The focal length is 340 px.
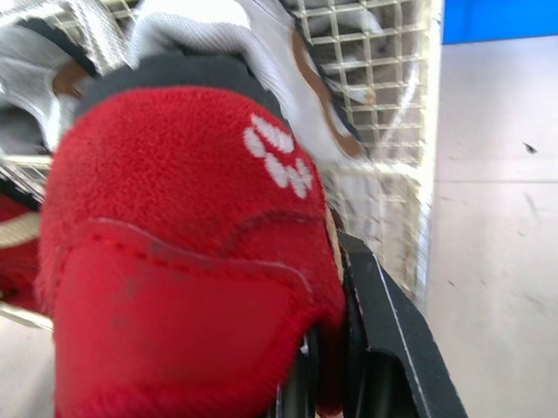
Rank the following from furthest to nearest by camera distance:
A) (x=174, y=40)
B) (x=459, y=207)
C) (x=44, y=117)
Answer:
(x=459, y=207) → (x=44, y=117) → (x=174, y=40)

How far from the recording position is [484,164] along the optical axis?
241 millimetres

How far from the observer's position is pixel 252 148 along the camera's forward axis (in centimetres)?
6.2

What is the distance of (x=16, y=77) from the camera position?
0.15 meters

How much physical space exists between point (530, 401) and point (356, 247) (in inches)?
5.98

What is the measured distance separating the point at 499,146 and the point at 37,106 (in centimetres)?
28.4

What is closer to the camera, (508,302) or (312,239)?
(312,239)

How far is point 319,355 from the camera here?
0.205 feet

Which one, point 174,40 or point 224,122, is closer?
point 224,122

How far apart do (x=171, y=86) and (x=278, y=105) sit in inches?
1.01

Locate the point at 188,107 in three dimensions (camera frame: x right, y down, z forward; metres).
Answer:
(-0.016, -0.018, 0.060)

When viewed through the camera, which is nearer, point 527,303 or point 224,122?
point 224,122

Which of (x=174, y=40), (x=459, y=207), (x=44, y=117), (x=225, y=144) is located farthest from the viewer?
(x=459, y=207)

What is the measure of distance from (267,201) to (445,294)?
0.17m

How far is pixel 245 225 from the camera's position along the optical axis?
0.187 ft

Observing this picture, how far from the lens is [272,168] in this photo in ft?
0.21

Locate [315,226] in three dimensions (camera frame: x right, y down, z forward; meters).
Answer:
(0.007, 0.003, 0.065)

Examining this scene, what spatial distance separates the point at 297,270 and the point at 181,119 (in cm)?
3.3

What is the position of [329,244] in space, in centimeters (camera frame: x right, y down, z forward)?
(1.0, 0.7, 6.9)

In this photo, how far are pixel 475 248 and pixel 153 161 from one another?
209 millimetres

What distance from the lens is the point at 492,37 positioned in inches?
12.24

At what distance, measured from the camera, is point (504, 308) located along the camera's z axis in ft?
0.60

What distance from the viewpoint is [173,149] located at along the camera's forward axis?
0.187ft
